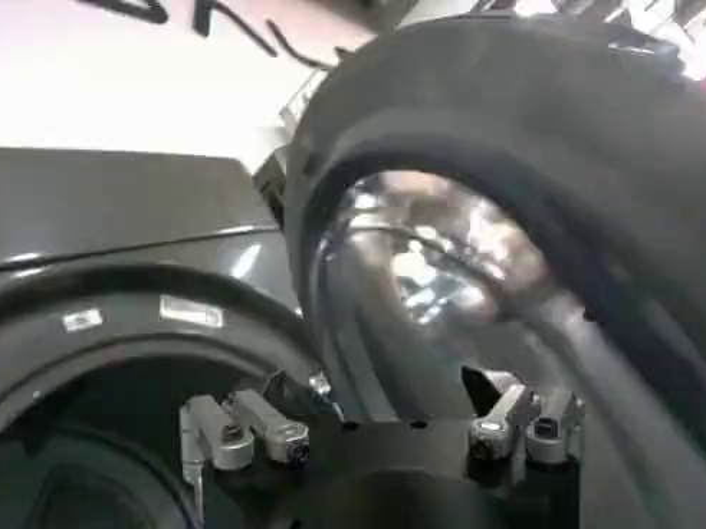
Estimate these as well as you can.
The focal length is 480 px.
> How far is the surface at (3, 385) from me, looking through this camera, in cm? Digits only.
36.0
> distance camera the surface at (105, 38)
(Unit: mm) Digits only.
1942
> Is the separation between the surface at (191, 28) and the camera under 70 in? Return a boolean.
False
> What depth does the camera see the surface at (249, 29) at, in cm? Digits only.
285.1
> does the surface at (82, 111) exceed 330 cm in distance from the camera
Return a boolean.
False
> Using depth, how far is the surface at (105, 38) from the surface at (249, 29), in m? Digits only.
1.101
